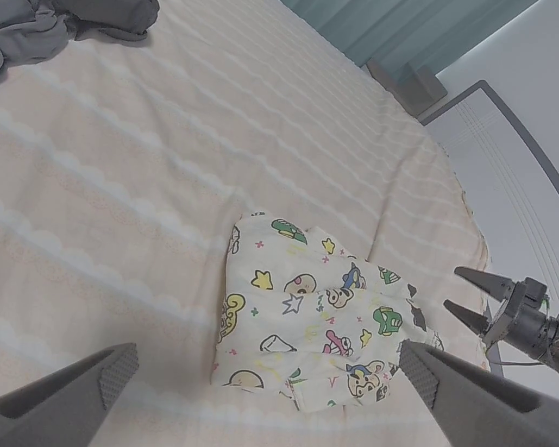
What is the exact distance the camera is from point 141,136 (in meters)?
0.28

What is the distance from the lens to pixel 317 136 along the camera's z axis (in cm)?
56.1

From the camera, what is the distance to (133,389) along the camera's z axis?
0.18 metres

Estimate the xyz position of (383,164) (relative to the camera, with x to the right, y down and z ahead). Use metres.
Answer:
(0.286, -0.160, 0.735)

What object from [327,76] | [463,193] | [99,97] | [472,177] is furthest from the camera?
[472,177]

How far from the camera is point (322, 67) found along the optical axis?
836mm

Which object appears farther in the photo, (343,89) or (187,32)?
(343,89)

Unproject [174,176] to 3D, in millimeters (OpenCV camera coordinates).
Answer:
(-116, -52, 294)

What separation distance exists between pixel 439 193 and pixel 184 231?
0.75 m

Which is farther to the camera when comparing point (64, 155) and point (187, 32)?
point (187, 32)

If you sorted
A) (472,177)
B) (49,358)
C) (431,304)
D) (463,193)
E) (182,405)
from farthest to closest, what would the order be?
1. (472,177)
2. (463,193)
3. (431,304)
4. (182,405)
5. (49,358)

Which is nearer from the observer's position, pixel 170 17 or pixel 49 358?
pixel 49 358

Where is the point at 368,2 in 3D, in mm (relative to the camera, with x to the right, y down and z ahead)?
(486, -1163, 1205)

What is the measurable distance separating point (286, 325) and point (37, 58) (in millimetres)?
398

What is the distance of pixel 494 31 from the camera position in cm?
120.9

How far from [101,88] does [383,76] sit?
5.301ft

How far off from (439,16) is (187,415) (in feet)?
6.33

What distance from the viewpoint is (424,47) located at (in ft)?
4.59

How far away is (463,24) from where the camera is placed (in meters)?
1.23

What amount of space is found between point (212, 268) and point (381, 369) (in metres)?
0.24

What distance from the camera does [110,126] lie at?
0.26 m

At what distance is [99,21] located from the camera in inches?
10.60

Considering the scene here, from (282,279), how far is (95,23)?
15.73 inches
